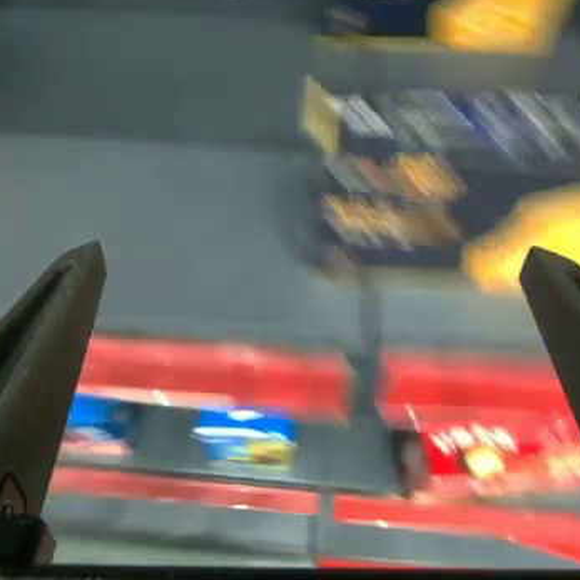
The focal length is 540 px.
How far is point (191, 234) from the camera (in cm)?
32.8
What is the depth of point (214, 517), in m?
0.923
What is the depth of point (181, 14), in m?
0.428
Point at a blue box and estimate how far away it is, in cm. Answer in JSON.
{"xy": [244, 437], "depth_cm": 55.4}
